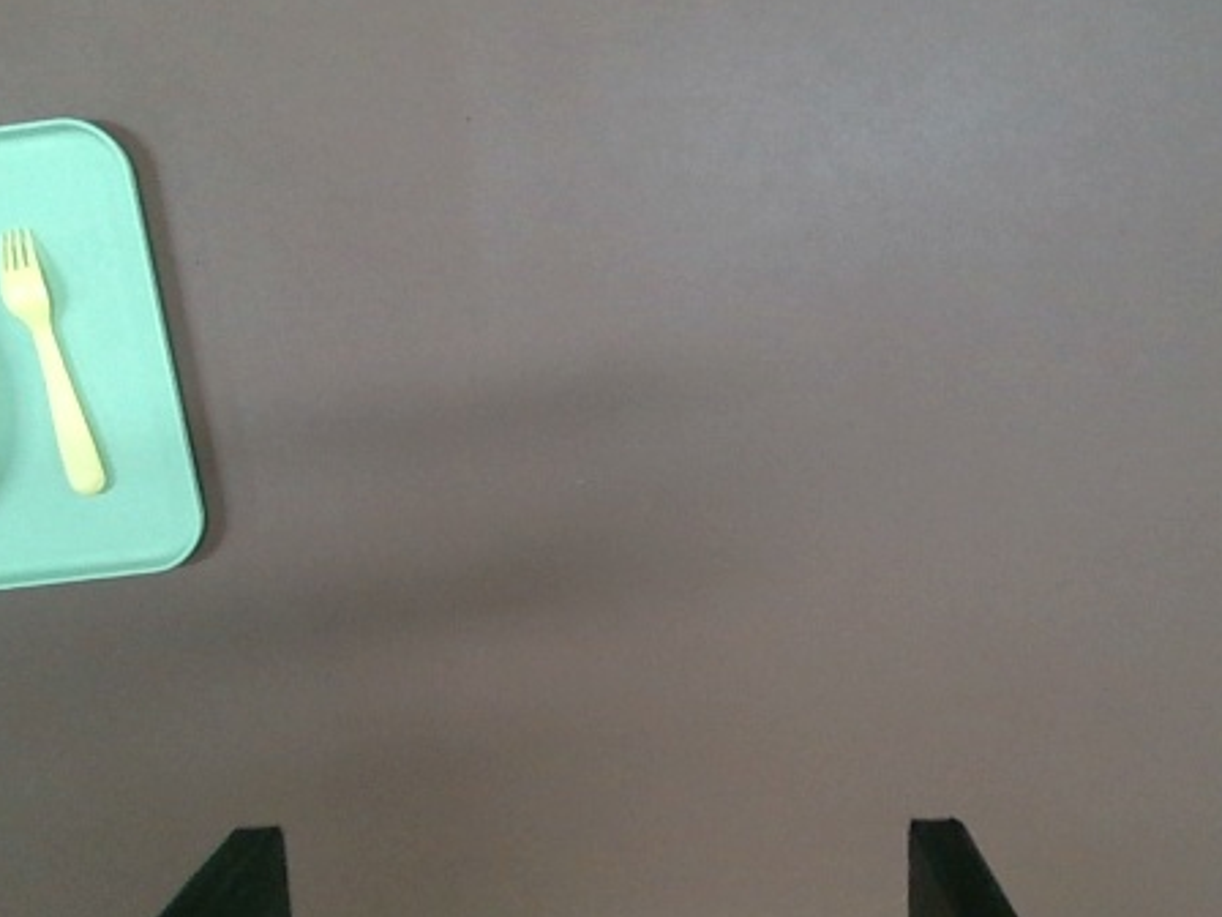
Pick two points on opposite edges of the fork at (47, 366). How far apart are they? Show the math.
Physical span: about 15.6 cm
Edges: (7, 234), (86, 492)
Apparent span = sqrt((86 - 7)^2 + (492 - 234)^2) = 270 px
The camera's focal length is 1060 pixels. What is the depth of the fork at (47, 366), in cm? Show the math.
Depth = focal length * physical span / apparent span = 1060 * 15.6 / 270 = 61.2 cm
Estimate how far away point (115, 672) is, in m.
0.665
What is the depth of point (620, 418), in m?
0.623
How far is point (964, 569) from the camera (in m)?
0.635
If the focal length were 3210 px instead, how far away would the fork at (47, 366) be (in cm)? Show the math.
Depth = focal length * physical span / apparent span = 3210 * 15.6 / 270 = 185.5 cm
